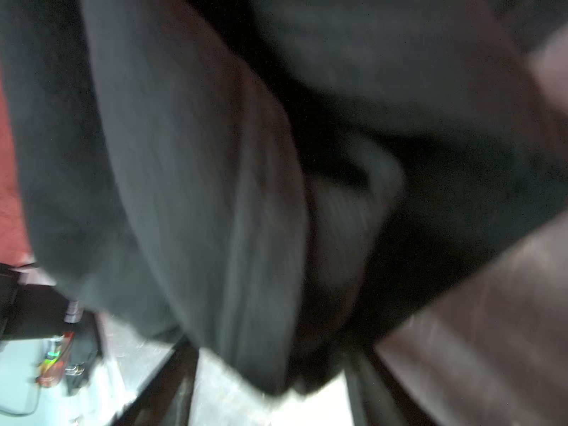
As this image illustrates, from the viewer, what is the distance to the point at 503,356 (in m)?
0.13

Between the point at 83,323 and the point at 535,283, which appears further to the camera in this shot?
the point at 83,323

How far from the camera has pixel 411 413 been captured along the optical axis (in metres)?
0.06

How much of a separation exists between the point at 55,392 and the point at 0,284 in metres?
0.17

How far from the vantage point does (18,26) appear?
62mm

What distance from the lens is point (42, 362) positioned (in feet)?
1.06

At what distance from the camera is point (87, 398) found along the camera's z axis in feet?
0.89

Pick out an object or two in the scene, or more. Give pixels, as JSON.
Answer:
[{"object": "black shorts", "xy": [190, 185]}]

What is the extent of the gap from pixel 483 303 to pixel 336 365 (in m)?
0.09

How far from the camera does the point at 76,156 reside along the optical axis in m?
0.08

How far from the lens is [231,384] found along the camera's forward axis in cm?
19.1

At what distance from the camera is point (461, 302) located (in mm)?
140

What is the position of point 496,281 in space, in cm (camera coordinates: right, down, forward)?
(11.2, 3.4, 13.6)

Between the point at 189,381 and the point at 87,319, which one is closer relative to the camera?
the point at 189,381

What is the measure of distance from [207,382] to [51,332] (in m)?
0.23

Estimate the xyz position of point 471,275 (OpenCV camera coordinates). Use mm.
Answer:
(102, 32, 140)

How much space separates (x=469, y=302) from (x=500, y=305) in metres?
0.01
